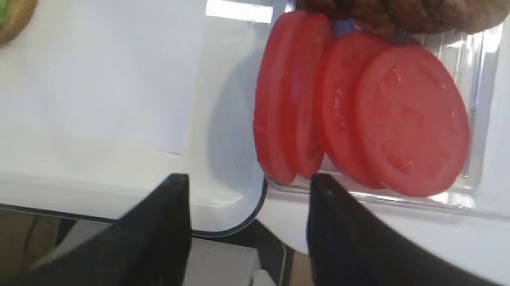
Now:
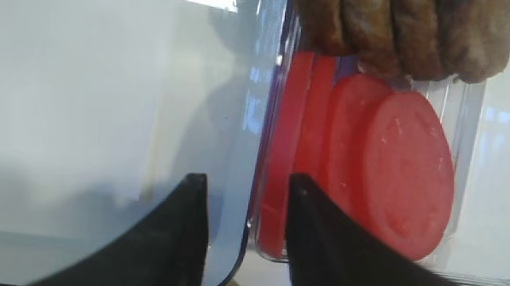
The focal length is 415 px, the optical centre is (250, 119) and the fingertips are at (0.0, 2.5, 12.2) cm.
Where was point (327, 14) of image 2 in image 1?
out of view
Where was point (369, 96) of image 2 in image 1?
[366, 50]
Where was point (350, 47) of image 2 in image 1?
[342, 7]
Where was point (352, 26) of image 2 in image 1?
out of view
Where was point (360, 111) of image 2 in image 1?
[358, 64]
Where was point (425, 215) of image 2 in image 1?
[435, 159]
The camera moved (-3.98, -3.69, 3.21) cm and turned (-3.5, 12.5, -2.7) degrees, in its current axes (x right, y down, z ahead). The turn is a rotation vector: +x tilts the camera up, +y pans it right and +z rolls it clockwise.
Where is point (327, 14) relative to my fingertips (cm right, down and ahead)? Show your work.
In image 1: out of view, so can't triangulate
Estimated depth ≈ 15.7 cm
Right of the camera = (x − centre x) × depth ÷ focal length = (327 − 250) × 15.7 ÷ 415 = 2.9 cm
Down from the camera = (y − centre y) × depth ÷ focal length = (14 − 119) × 15.7 ÷ 415 = -4.0 cm
Offset = (right, down, depth) − fingertips = (2.9, -4.0, 15.7) − (0.0, 2.5, 12.2) = (2.9, -6.5, 3.5) cm
Would closing now pinch that exact spot? no
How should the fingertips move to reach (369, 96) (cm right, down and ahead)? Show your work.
In image 1: (366, 50)
Lens distortion: small
With the camera's turn undone = (366, 50) rotated by (3.5, -12.5, 2.7) degrees = (277, 30)
Disparity in x = 277 − 369 = -92 px
Pixels from centre = 277 − 250 = 27 px
Depth = (focal length × move right − pixels from centre × move ahead) ÷ disparity = (415 × (-3.98) − 27 × 3.21) ÷ (-92) = (-1651.7 − 86.67) ÷ (-92) = -1738.37 ÷ (-92) = 18.9 cm
Right of the camera = (x − centre x) × depth ÷ focal length = (369 − 250) × 18.9 ÷ 415 = 5.4 cm
Down from the camera = (y − centre y) × depth ÷ focal length = (96 − 119) × 18.9 ÷ 415 = -1.0 cm
Offset = (right, down, depth) − fingertips = (5.4, -1.0, 18.9) − (0.0, 2.5, 12.2) = (5.4, -3.5, 6.7) cm
Would closing now pinch that exact spot? no
